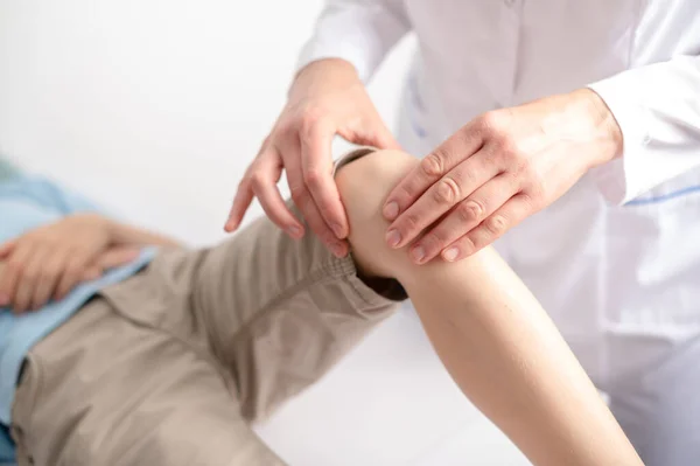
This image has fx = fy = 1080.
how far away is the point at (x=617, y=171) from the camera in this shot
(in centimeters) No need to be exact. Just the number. 86
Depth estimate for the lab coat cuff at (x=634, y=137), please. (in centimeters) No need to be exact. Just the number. 84
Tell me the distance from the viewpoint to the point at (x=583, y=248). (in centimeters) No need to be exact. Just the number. 98
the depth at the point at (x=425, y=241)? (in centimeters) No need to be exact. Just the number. 82
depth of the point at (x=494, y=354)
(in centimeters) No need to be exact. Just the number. 79
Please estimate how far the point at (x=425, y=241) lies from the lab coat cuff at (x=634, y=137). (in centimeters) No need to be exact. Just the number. 19
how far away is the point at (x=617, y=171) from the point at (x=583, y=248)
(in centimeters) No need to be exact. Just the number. 14
